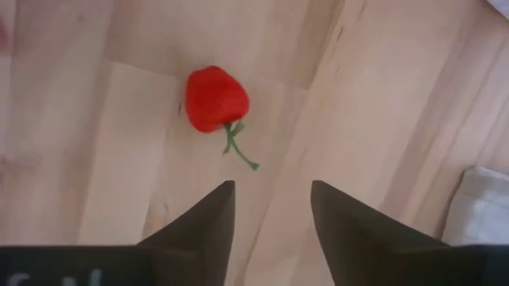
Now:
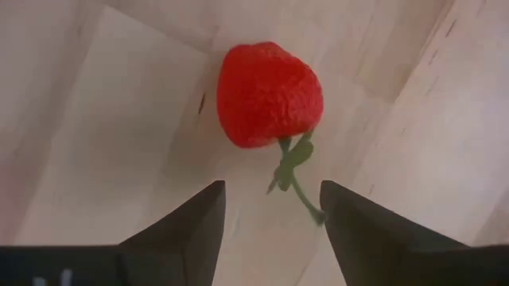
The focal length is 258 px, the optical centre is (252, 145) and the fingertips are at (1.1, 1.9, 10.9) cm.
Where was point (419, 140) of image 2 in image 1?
[333, 111]
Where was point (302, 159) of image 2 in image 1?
[236, 132]
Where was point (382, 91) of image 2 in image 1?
[299, 82]
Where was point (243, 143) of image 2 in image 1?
[204, 130]
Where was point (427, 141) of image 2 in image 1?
[339, 111]
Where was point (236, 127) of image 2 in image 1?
[198, 121]
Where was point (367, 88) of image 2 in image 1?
[286, 82]
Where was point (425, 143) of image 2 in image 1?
[337, 113]
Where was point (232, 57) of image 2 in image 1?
[192, 78]
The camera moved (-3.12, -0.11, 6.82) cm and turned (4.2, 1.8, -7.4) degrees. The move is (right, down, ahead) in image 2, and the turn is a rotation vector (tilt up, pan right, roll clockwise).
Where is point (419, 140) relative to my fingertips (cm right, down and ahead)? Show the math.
In image 1: (333, 111)
Lens distortion: small
With the camera's turn undone = (333, 111) rotated by (-4.2, -1.8, 7.4) degrees = (326, 140)
Parallax in x = 326 - 419 = -93 px
Pixels from centre = 326 - 252 = 74 px
Depth = (focal length * move right - pixels from centre * move ahead) / parallax = (258 * (-3.12) - 74 * 6.82) / (-93) = (-804.96 - 504.68) / (-93) = -1309.64 / (-93) = 14.1 cm
Right of the camera = (x - centre x) * depth / focal length = (419 - 252) * 14.1 / 258 = 9.1 cm
Down from the camera = (y - centre y) * depth / focal length = (140 - 145) * 14.1 / 258 = -0.3 cm
Offset = (right, down, depth) - fingertips = (9.1, -0.3, 14.1) - (1.1, 1.9, 10.9) = (8.0, -2.2, 3.2) cm
Between the fingers? no
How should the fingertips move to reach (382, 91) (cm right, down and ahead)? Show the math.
In image 1: (299, 82)
Lens distortion: small
With the camera's turn undone = (299, 82) rotated by (-4.2, -1.8, 7.4) degrees = (296, 108)
Parallax in x = 296 - 382 = -86 px
Pixels from centre = 296 - 252 = 44 px
Depth = (focal length * move right - pixels from centre * move ahead) / parallax = (258 * (-3.12) - 44 * 6.82) / (-86) = (-804.96 - 300.08) / (-86) = -1105.04 / (-86) = 12.8 cm
Right of the camera = (x - centre x) * depth / focal length = (382 - 252) * 12.8 / 258 = 6.4 cm
Down from the camera = (y - centre y) * depth / focal length = (91 - 145) * 12.8 / 258 = -2.7 cm
Offset = (right, down, depth) - fingertips = (6.4, -2.7, 12.8) - (1.1, 1.9, 10.9) = (5.3, -4.6, 1.9) cm
Between the fingers? no
